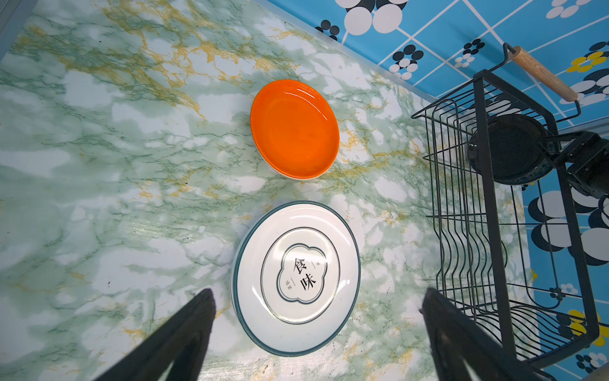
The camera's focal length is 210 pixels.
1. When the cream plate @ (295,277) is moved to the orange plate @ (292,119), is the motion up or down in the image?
Up.
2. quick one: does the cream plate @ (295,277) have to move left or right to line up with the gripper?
Right.
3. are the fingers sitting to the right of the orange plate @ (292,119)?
Yes.
